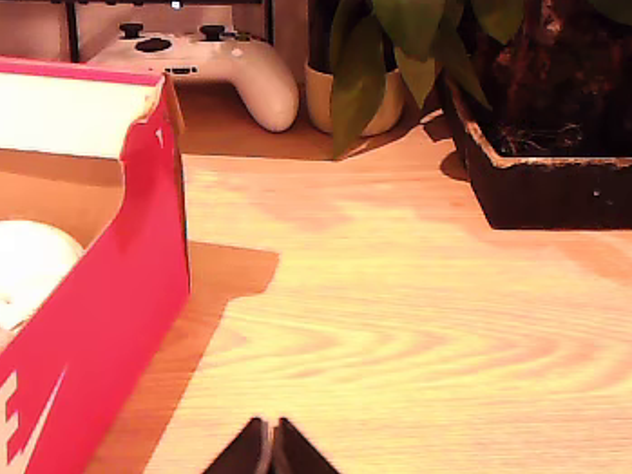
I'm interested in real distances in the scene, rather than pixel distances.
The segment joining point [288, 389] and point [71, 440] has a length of 9.2cm.
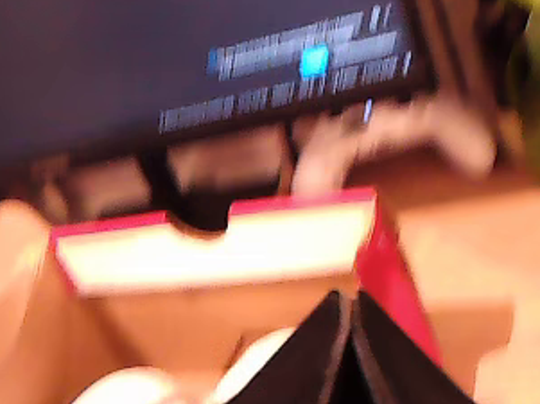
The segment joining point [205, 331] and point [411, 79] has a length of 18.4cm.
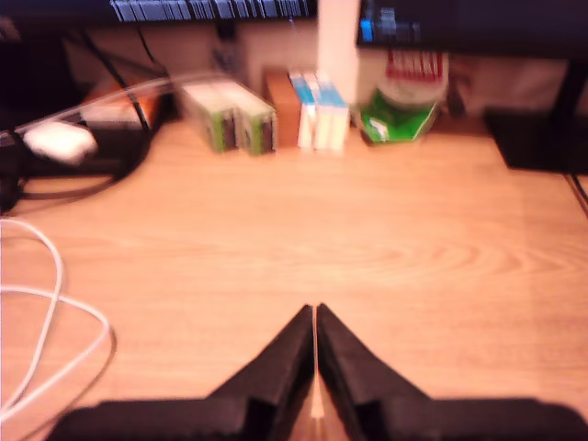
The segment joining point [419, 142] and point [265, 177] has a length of 20.8cm.
